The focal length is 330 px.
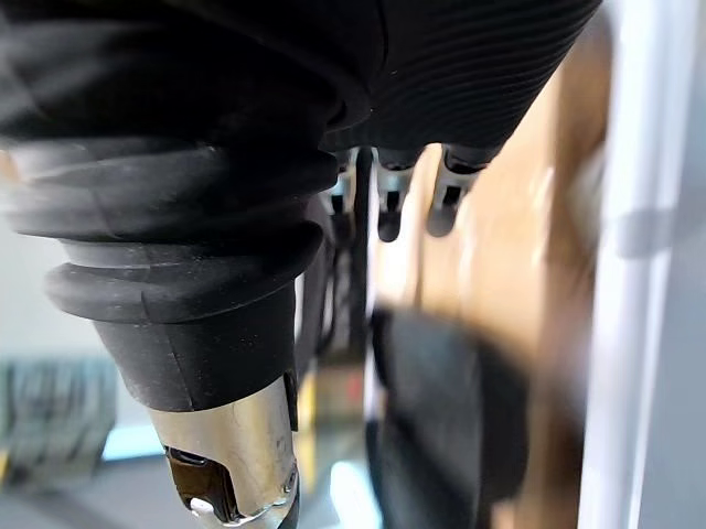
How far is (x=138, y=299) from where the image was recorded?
56 millimetres

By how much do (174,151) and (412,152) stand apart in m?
0.09

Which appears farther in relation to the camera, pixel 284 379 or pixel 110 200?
pixel 284 379

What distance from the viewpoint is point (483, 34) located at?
55mm

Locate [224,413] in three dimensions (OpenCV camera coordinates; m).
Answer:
(-0.027, 0.031, 0.076)

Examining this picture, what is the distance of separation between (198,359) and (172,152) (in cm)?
4.0

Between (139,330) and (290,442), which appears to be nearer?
(139,330)

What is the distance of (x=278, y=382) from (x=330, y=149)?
66 mm

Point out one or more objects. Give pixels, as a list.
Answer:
- bin wall (650, 274)
- dark housing (442, 431)

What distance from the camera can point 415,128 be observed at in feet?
0.28

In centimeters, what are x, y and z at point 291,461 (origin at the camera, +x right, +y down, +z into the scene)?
(-1.6, 5.4, 9.8)

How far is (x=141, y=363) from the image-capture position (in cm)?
6.7

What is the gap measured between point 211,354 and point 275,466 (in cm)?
4.4

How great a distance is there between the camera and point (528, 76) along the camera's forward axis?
0.07m

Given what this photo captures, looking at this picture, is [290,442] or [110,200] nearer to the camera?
[110,200]

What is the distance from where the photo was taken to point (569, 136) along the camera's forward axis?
256 millimetres

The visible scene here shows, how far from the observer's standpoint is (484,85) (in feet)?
0.22

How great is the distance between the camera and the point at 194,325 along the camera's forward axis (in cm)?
6.3
